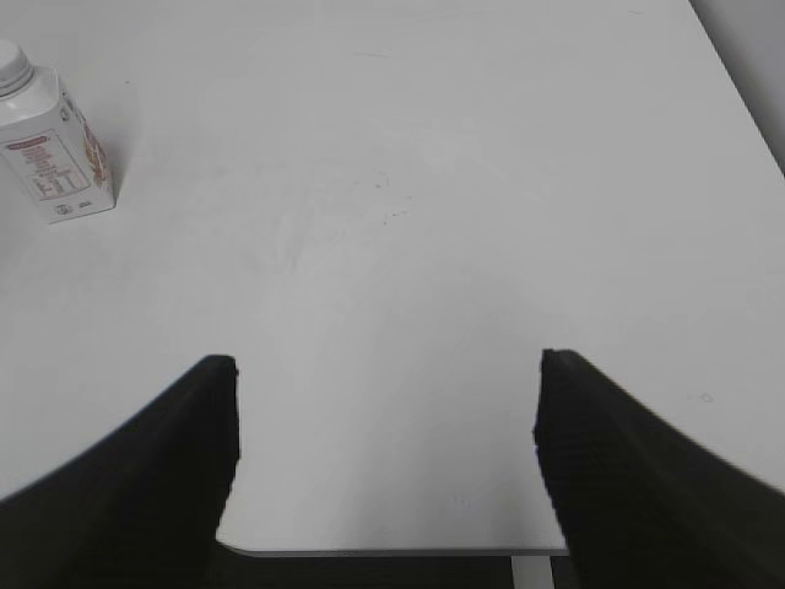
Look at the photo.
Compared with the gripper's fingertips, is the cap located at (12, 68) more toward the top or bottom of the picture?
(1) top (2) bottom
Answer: 1
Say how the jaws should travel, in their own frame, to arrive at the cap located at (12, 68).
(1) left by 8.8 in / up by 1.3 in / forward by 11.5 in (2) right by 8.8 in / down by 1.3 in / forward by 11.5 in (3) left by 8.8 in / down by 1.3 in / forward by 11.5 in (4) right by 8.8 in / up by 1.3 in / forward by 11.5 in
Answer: 1
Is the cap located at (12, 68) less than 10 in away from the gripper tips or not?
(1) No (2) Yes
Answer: 1
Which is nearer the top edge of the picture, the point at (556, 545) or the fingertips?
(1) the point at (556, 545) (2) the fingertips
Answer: 2
